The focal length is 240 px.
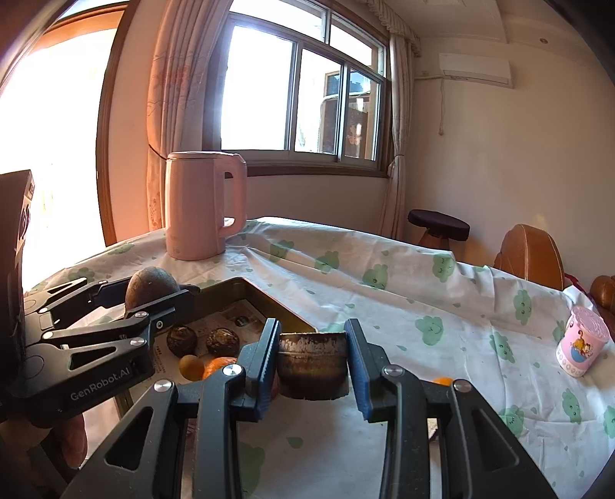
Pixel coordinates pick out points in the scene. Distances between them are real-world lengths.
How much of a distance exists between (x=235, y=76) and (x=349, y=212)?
1.399 m

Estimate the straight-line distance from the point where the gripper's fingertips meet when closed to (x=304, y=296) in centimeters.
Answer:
21.4

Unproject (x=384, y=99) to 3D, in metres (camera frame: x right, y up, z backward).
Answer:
(0.725, 1.613, -1.816)

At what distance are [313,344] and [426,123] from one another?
8.847ft

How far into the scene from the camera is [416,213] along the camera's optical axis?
6.358ft

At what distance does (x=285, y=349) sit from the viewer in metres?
0.097

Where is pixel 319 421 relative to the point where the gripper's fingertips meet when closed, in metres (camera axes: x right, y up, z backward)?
(0.008, -0.100, -0.044)

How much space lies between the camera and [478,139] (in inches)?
64.21

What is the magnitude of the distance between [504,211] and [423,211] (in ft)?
2.877

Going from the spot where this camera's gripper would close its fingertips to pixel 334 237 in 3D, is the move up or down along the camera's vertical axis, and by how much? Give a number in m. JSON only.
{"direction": "up", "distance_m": 0.088}

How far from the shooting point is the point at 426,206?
223.5cm

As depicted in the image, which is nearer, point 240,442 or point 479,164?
point 240,442

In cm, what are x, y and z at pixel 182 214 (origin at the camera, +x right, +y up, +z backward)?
(-24.8, 9.8, -40.4)

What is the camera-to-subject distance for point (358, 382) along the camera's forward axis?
0.080 metres

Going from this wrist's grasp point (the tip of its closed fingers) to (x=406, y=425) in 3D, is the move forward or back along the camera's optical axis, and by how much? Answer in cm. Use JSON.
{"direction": "back", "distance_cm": 7.9}

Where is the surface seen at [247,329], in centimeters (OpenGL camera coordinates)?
(-7.7, -7.9, -27.5)

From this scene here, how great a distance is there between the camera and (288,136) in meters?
1.370

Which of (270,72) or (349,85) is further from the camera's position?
(349,85)

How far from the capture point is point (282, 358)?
95mm

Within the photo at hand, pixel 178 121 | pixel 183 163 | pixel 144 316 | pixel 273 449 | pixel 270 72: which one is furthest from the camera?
pixel 270 72

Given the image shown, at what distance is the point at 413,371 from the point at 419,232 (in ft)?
7.177

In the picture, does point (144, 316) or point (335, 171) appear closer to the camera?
point (144, 316)

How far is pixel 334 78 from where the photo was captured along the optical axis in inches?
57.39

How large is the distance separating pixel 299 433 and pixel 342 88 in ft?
6.791

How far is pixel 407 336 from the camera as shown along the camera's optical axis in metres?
0.280

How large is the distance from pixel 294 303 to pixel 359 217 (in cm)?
188.6

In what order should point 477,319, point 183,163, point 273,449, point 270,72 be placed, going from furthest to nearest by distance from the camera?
1. point 270,72
2. point 183,163
3. point 477,319
4. point 273,449
